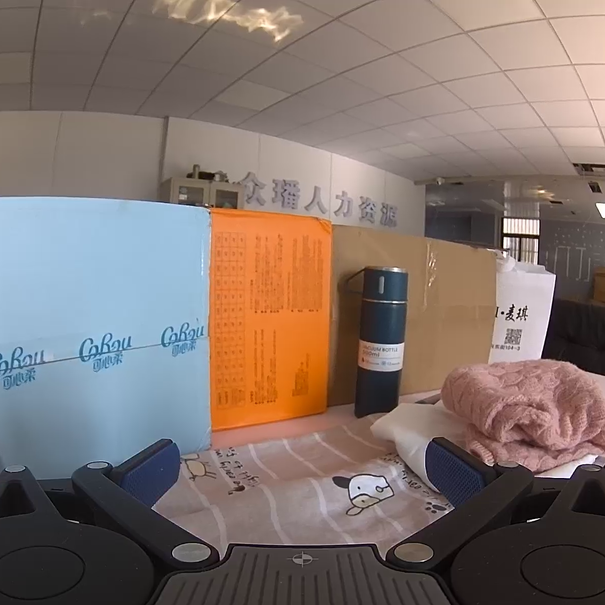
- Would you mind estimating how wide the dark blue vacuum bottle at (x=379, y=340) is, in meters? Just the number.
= 0.065
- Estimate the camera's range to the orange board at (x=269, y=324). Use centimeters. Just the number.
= 50.4
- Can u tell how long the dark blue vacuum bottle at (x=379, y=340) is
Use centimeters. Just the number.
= 20.9
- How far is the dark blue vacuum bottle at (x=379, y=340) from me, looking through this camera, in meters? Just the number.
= 0.522
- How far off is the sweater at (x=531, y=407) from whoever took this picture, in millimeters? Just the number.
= 310
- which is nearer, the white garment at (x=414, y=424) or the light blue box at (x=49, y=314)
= light blue box
